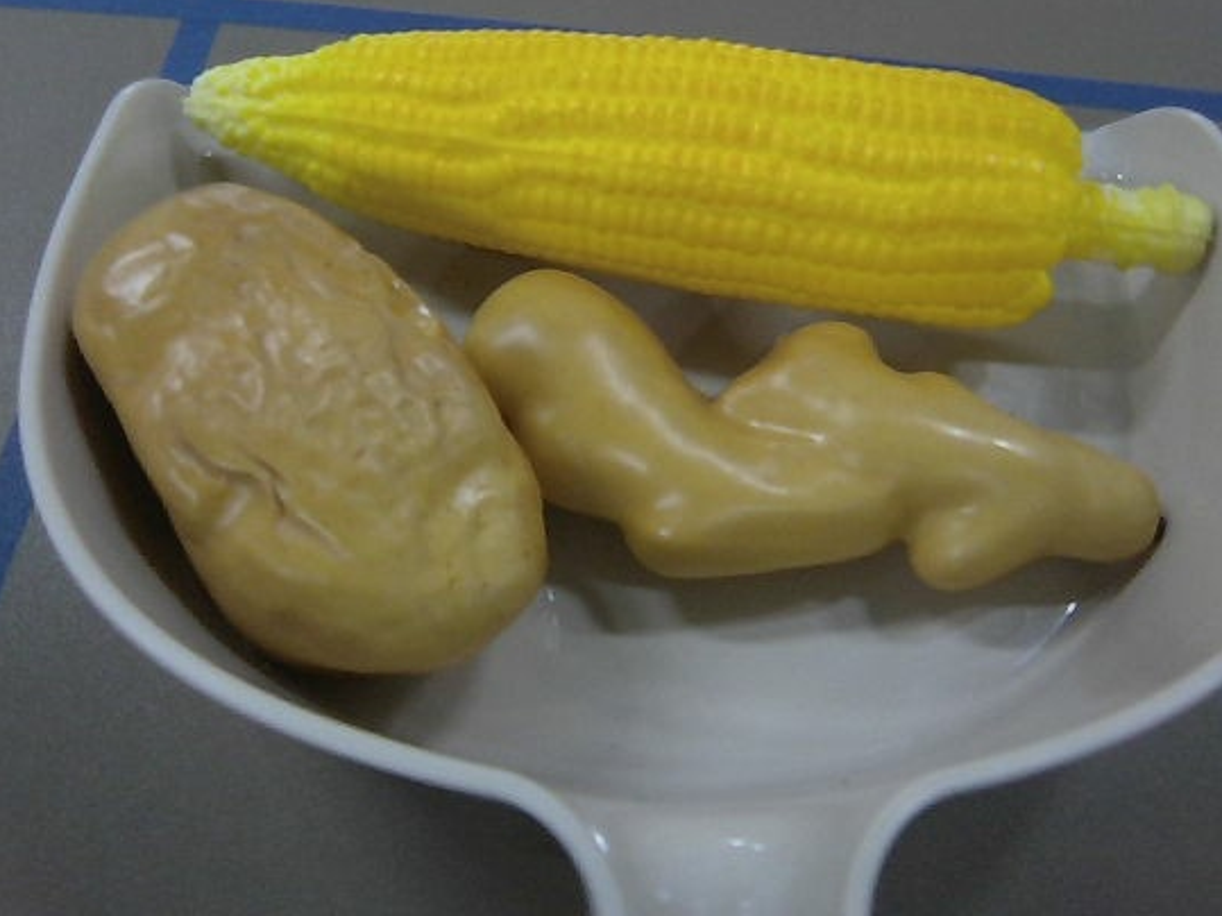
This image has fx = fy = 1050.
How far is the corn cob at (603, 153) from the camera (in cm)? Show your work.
True span ~ 19.7 cm
Edge pixels: (186, 100), (1209, 232)
Span in the image = sqrt((1209 - 186)**2 + (232 - 100)**2) = 1031 px
Distance from the camera = focal length * true span / span in the image = 1050 * 19.7 / 1031 = 20.1 cm
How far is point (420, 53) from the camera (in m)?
0.195
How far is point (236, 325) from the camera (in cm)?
15.6
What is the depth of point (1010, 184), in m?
0.187
